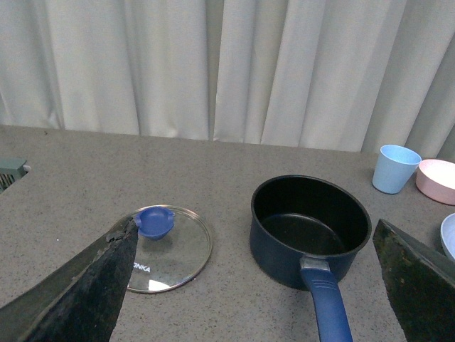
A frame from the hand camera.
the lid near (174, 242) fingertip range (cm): 36.2
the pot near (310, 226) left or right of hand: right
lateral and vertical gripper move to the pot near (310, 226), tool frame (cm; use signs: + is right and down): 13.1, 24.7
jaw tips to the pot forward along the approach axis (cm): 29.5
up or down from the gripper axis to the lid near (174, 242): down
